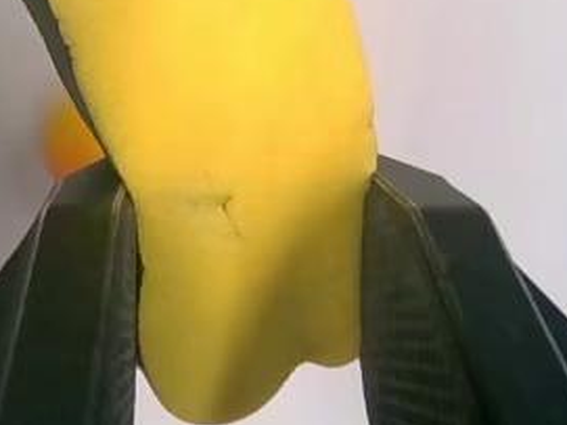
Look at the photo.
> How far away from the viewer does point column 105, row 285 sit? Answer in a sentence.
The estimated depth of point column 105, row 285 from the camera is 2.7 inches.
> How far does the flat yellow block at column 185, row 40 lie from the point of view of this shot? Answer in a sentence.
Measured from the camera, the flat yellow block at column 185, row 40 is 3.2 inches away.
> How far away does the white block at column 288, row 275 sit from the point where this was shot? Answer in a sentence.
I can't spot any white block.
